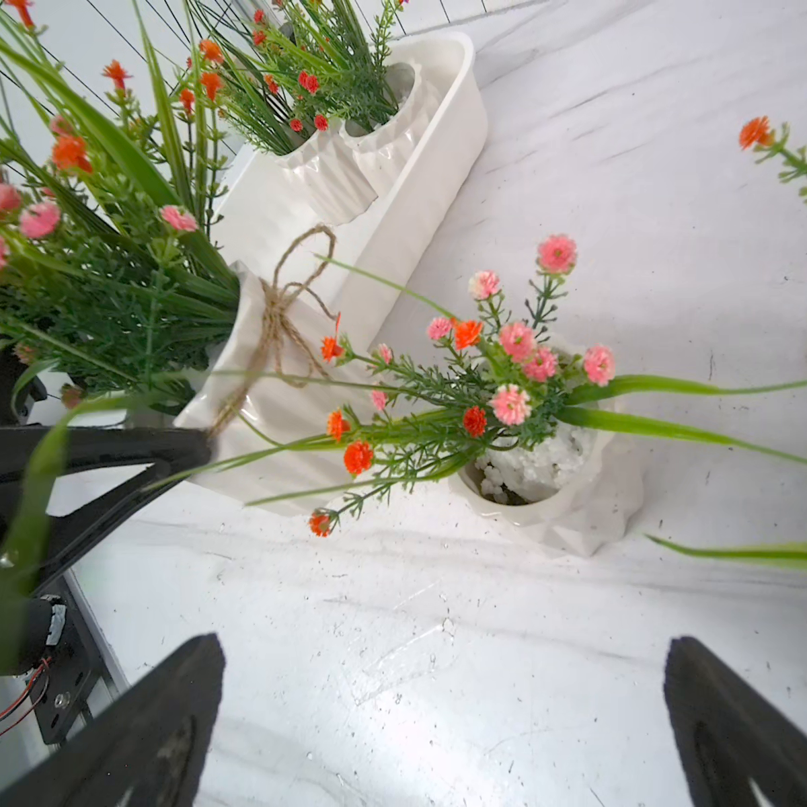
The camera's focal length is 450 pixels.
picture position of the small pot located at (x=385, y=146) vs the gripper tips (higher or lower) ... Higher.
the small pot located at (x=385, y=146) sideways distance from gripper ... 48 mm left.
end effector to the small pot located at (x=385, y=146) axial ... 348 mm.
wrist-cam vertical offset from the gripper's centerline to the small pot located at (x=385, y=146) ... 98 mm up.
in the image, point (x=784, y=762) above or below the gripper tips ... Below.
